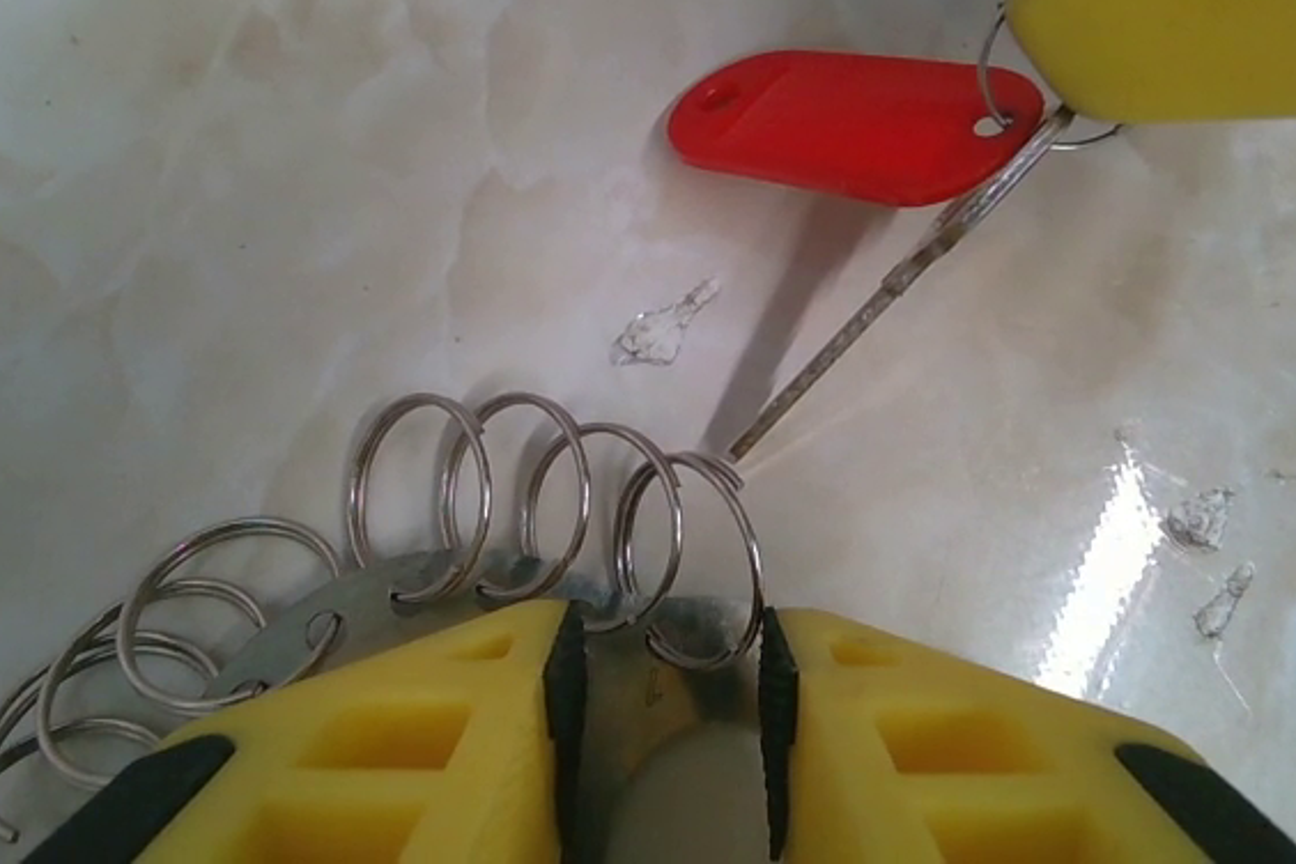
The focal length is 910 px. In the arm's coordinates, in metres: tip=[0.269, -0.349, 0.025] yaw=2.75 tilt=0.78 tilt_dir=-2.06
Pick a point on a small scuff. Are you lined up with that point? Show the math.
Small scuff: pixel (649, 341)
Where the gripper would land if lowered vertically: (665, 647)
Gap right in the image ≈ -0.002 m
Gap up in the image ≈ 0.037 m
Image right, in the arm's axes = (cos(yaw), sin(yaw)) = (cos(2.75), sin(2.75)) = (-0.924, 0.382)
Image up, in the arm's axes = (-sin(yaw), cos(yaw)) = (-0.382, -0.924)
Move = gap right × image right + gap up × image up = -0.002 × (-0.924, 0.382) + 0.037 × (-0.382, -0.924) = (-0.012, -0.035) m
New position = tip + move = (0.269, -0.349) + (-0.012, -0.035) = (0.257, -0.384) m
Distance to move = √((-0.012)² + (-0.035)²) = 0.037 m
Lined up (within 0.02 m)? 0.037 ≥ 0.02, so no
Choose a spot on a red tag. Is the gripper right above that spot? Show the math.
Red tag: pixel (883, 129)
Where the gripper would land if lowered vertically: (665, 647)
Gap right in the image ≈ 0.021 m
Gap up in the image ≈ 0.054 m
Image right, in the arm's axes = (cos(yaw), sin(yaw)) = (cos(2.75), sin(2.75)) = (-0.924, 0.382)
Image up, in the arm's axes = (-sin(yaw), cos(yaw)) = (-0.382, -0.924)
Move = gap right × image right + gap up × image up = 0.021 × (-0.924, 0.382) + 0.054 × (-0.382, -0.924) = (-0.040, -0.042) m
New position = tip + move = (0.269, -0.349) + (-0.040, -0.042) = (0.229, -0.391) m
Distance to move = √((-0.040)² + (-0.042)²) = 0.058 m
Lined up (within 0.02 m)? 0.058 ≥ 0.02, so no
